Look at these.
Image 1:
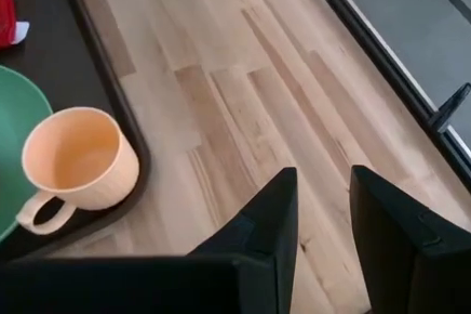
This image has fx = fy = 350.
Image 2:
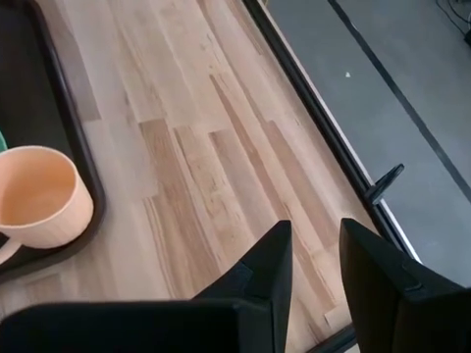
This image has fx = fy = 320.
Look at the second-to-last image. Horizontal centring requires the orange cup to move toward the right.
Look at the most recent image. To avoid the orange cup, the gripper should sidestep right.
